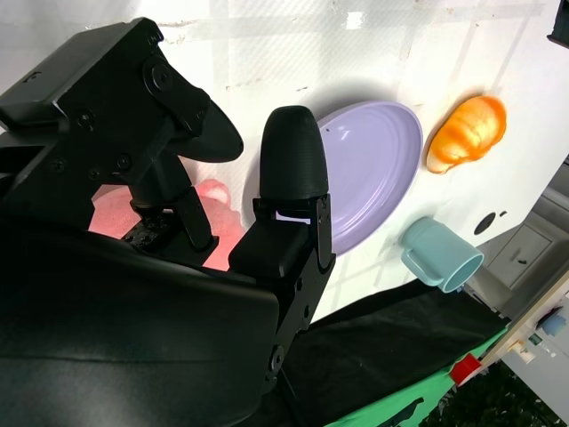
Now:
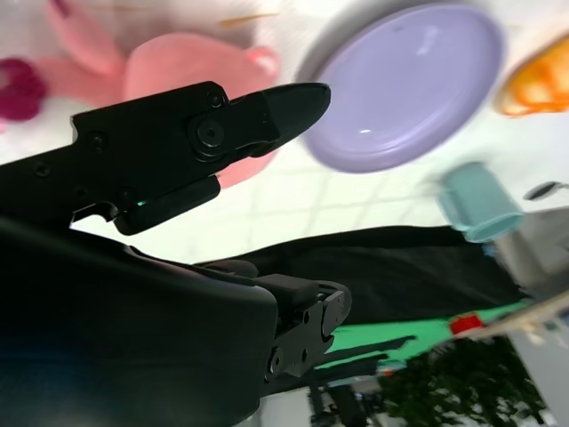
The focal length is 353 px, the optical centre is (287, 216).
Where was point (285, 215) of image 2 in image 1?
hidden
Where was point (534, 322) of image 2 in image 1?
[521, 340]
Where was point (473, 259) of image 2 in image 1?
[447, 300]
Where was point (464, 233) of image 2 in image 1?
[438, 287]
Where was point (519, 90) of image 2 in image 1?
[440, 152]
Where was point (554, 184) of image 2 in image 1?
[494, 214]
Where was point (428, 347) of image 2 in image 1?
[437, 402]
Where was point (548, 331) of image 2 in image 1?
[536, 345]
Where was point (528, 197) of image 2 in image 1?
[477, 231]
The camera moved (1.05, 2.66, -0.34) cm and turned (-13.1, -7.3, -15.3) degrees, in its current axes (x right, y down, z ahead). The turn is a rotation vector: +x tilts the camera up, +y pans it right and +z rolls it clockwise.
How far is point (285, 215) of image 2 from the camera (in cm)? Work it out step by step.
In image 1: hidden, so can't triangulate
Depth by eye ≈ 51.6 cm
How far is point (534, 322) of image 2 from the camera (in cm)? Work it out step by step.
In image 1: (521, 340)
Lens distortion: small
With the camera's turn undone = (521, 340) rotated by (13.1, 7.3, 15.3) degrees = (538, 325)
Disparity in x = 538 - 534 = 4 px, too small to triangulate
Depth by eye ≈ 208.6 cm
